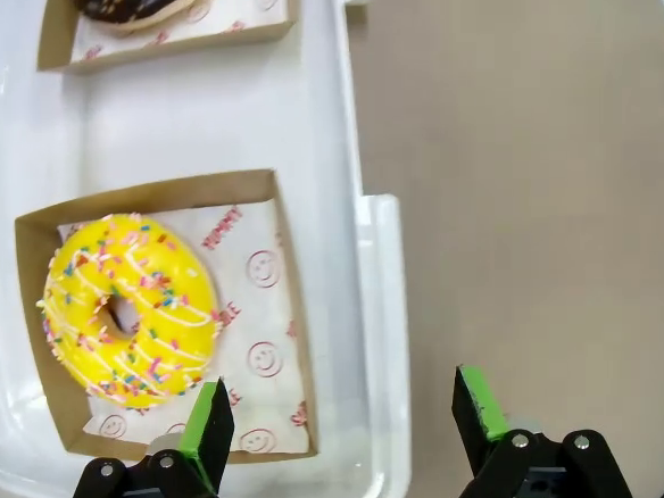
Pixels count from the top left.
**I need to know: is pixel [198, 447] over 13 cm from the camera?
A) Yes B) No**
B) No

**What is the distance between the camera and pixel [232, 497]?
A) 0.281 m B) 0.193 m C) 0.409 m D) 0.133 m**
B) 0.193 m

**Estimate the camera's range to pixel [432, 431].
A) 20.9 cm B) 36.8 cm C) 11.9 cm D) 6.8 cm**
A) 20.9 cm

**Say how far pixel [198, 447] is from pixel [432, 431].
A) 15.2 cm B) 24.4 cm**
A) 15.2 cm

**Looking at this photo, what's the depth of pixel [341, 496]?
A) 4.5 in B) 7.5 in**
B) 7.5 in

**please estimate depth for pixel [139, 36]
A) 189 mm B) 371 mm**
A) 189 mm

